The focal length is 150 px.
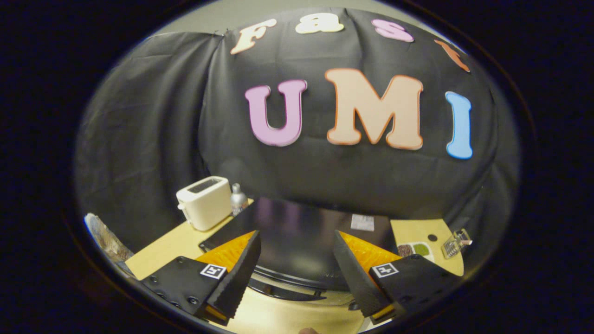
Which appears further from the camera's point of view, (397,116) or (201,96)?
(201,96)

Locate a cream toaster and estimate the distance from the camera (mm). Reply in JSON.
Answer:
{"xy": [204, 203], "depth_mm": 438}

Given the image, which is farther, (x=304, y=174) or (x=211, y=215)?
(x=304, y=174)

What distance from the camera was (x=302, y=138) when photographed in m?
0.589

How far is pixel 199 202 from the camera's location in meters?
0.418

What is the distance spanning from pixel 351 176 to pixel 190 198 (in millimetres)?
593

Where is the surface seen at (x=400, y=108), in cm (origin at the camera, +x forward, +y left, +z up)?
(40.0, -34.5, 25.8)

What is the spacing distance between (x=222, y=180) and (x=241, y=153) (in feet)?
0.752

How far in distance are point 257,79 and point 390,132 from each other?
61.6cm

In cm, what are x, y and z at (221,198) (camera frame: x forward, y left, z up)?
(51.5, 30.0, -11.0)

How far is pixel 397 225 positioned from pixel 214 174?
1.002 m

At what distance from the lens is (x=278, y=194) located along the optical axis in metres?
0.748

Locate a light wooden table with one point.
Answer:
(167, 248)

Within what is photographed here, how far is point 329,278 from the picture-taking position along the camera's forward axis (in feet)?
0.524

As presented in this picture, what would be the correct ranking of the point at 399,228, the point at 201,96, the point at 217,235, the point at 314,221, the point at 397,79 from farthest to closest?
the point at 201,96, the point at 399,228, the point at 397,79, the point at 314,221, the point at 217,235

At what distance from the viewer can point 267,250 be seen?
211 mm

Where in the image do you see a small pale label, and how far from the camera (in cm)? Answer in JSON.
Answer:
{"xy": [363, 222], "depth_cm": 28.2}

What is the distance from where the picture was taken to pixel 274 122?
0.609 meters

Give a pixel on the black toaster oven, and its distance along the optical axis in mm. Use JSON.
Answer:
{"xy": [297, 236], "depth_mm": 250}

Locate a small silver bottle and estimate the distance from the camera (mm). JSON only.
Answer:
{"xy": [238, 199], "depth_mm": 476}

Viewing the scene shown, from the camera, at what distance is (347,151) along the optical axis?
542mm

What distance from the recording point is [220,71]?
0.588 meters
